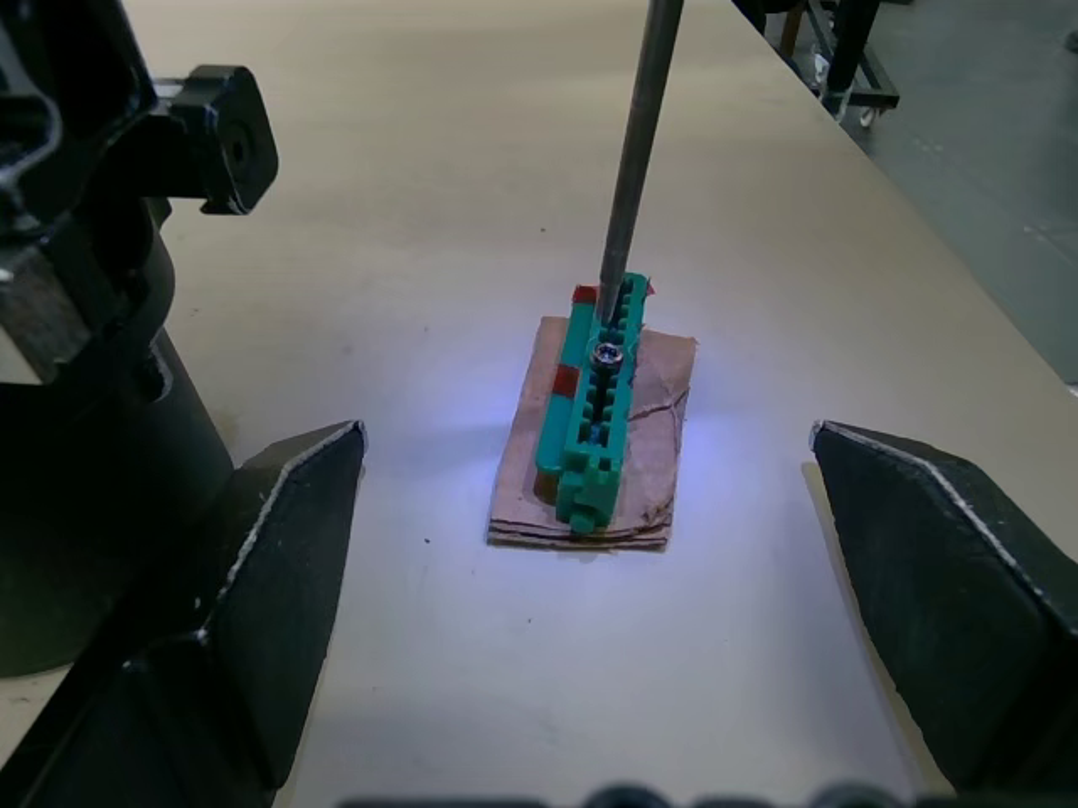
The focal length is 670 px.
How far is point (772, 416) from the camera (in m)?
0.116
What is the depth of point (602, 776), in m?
0.078
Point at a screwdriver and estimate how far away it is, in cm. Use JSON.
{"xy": [615, 260], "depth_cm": 9.8}
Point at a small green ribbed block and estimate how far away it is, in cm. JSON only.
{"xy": [585, 425], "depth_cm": 8.9}
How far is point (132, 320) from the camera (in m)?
0.060
